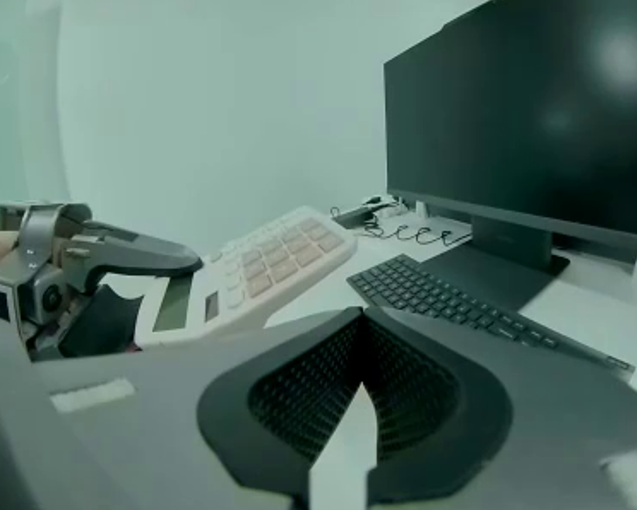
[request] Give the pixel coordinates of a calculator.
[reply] x=259, y=260
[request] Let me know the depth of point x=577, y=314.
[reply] Maybe 0.239 m.
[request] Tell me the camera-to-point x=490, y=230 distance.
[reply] About 0.402 m from the camera.
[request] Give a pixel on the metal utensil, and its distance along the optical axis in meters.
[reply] I can't find the metal utensil in this picture.
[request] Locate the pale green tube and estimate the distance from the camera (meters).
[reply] This photo doesn't show any pale green tube.
